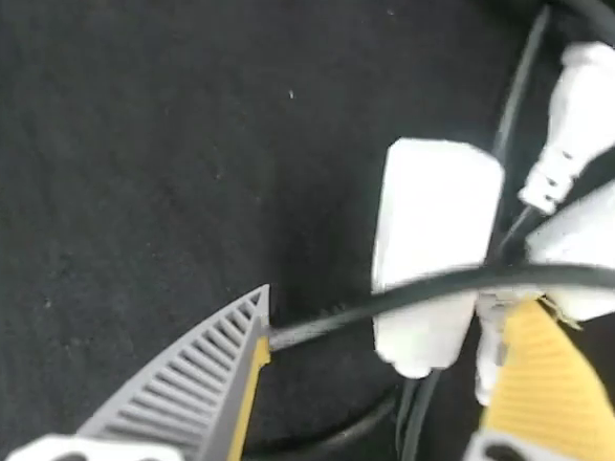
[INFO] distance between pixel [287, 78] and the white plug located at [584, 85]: 6.9 centimeters
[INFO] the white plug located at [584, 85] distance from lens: 10.9 centimeters
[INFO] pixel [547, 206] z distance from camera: 12.2 centimeters
